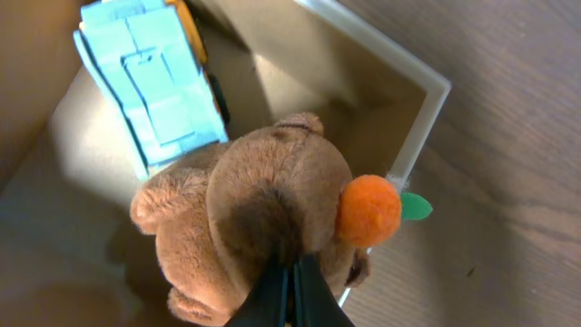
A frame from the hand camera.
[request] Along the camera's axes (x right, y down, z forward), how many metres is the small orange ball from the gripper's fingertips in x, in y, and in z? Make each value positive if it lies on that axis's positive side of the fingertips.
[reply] (0.025, -0.022, -0.006)
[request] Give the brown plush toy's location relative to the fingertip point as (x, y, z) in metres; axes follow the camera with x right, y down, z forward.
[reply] (-0.014, -0.022, -0.008)
